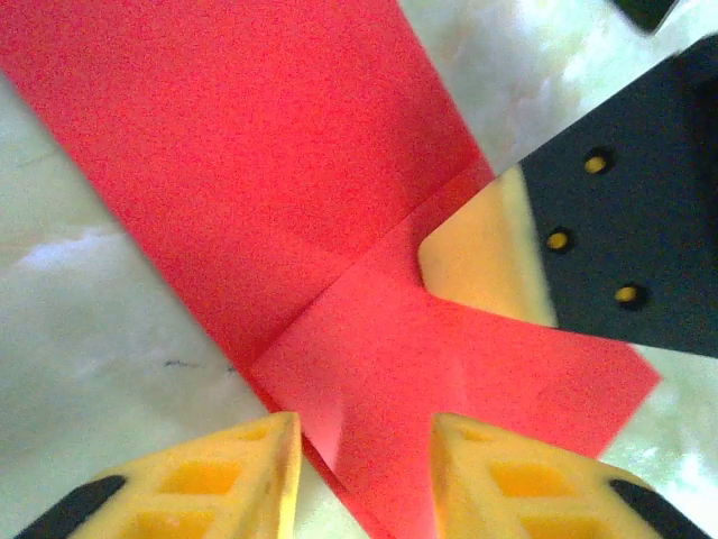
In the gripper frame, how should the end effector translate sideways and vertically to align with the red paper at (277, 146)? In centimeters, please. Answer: left: 2 centimeters, up: 5 centimeters
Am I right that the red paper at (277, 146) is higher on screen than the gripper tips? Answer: yes
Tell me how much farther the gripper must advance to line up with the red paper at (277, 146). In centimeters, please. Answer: 4 centimeters
